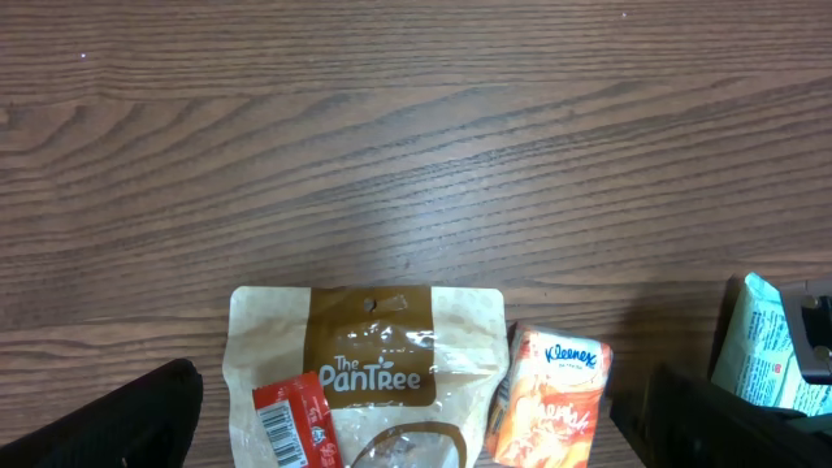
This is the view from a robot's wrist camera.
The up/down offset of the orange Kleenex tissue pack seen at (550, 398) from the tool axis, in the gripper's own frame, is 103 mm down.
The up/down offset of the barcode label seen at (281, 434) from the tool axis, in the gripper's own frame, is 103 mm down.
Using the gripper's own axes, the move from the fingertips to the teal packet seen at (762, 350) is 201 mm right, 95 mm down and 119 mm forward.
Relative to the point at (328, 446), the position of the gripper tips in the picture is higher.
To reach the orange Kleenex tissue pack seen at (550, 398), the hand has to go right.
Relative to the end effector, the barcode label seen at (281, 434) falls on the left.
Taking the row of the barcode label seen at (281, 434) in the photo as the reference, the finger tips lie above it.
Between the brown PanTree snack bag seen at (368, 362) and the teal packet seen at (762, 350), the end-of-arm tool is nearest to the brown PanTree snack bag.
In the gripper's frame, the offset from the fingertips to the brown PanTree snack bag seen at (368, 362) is 26 mm left, 87 mm down and 101 mm forward.
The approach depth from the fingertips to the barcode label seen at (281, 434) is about 68 mm.
